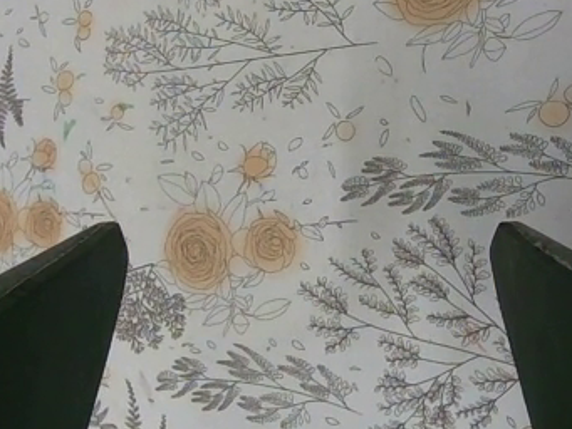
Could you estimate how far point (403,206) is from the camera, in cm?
Roughly 28.4 centimetres

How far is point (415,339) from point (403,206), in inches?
Roughly 2.2 inches

